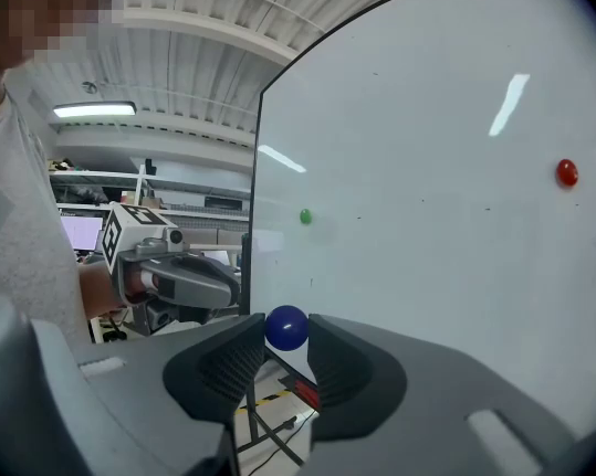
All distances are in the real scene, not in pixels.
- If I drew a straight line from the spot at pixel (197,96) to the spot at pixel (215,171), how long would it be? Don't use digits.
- two hundred seventeen centimetres
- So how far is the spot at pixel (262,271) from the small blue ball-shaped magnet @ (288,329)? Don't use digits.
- thirty-eight centimetres
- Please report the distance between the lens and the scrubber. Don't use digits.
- not in this picture
